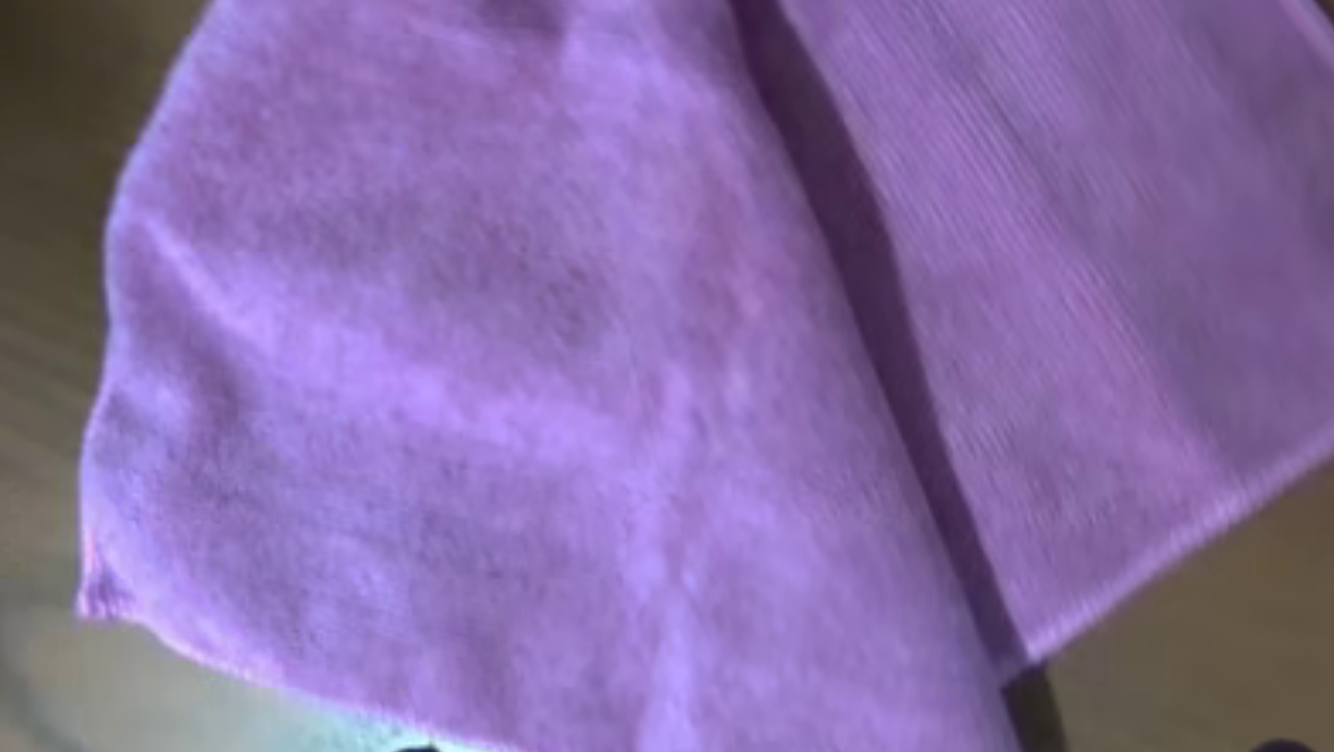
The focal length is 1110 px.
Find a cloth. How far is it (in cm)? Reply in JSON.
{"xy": [781, 236], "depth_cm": 21.7}
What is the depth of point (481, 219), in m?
0.233
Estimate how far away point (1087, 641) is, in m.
0.240
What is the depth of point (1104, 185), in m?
0.229
